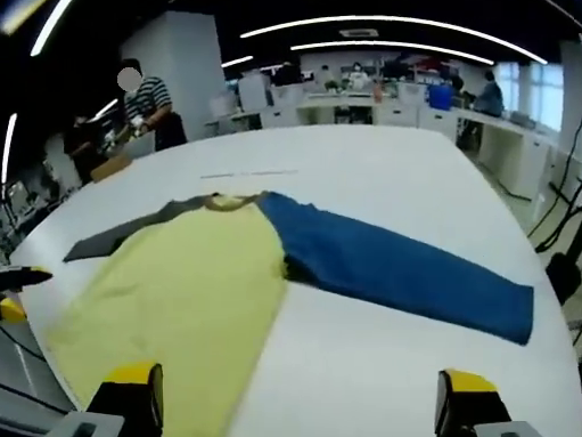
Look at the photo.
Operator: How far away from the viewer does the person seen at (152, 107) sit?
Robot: 143.2 cm
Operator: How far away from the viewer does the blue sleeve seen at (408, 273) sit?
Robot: 23.3 cm
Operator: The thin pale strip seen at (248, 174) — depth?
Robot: 55.2 cm
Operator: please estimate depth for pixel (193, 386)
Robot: 16.1 cm
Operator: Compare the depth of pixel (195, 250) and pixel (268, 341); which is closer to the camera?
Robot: pixel (268, 341)
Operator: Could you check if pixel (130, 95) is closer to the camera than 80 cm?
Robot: no
